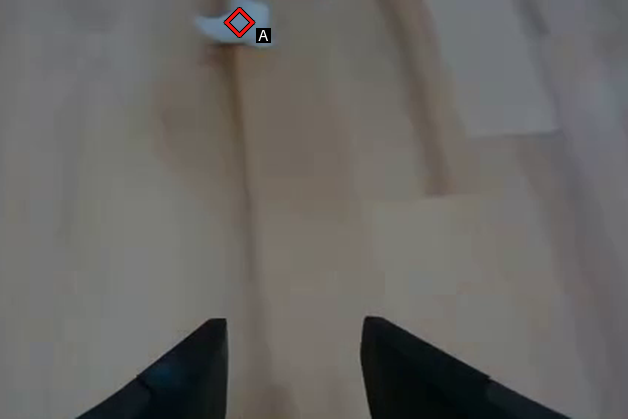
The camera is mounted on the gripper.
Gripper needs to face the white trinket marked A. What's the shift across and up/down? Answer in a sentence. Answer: The in-plane displacement between the gripper axis and the white trinket marked A amounts to 15mm to the left and 77mm up.
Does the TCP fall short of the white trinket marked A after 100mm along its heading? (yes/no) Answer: yes
